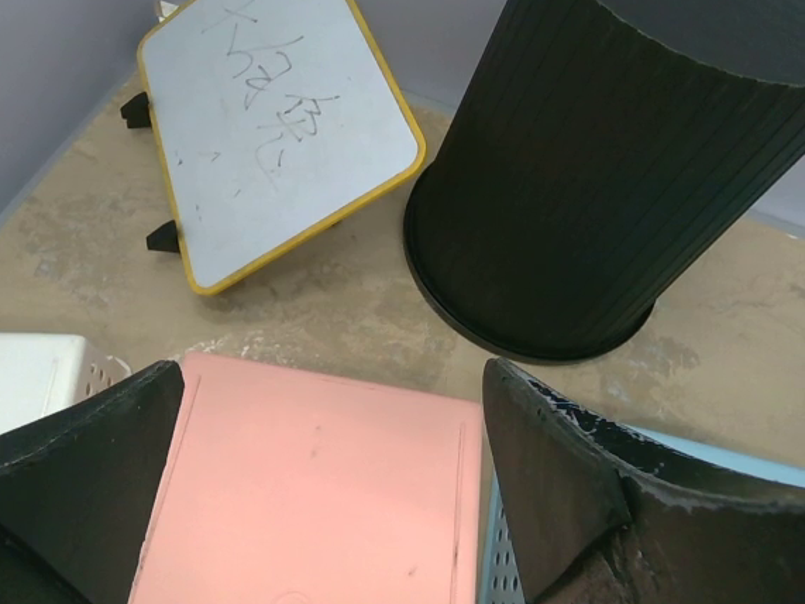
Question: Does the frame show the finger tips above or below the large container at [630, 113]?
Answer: The finger tips appear below the large container at [630, 113] in the frame.

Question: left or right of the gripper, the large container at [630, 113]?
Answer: For the large container at [630, 113], it's right.

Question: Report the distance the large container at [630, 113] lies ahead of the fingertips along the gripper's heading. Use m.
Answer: 0.15m or so.

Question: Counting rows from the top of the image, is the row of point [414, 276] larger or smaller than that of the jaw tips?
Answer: The row number is smaller for point [414, 276].

